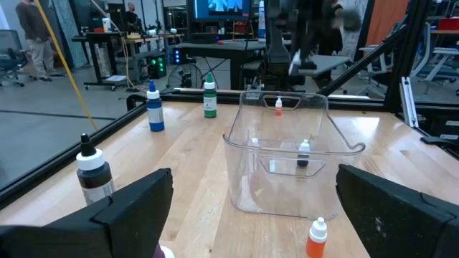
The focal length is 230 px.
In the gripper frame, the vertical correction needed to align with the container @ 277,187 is 10.1 centimeters down.
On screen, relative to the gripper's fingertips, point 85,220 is lower.
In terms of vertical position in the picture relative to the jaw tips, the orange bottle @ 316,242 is further down.
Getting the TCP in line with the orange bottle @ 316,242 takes 7.7 centimeters right and 13.3 centimeters down.
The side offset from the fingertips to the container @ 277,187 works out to 4.4 centimeters right.
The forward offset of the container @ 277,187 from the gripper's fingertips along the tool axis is 14.0 centimeters.
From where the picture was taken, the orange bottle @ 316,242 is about 23.6 centimeters away.
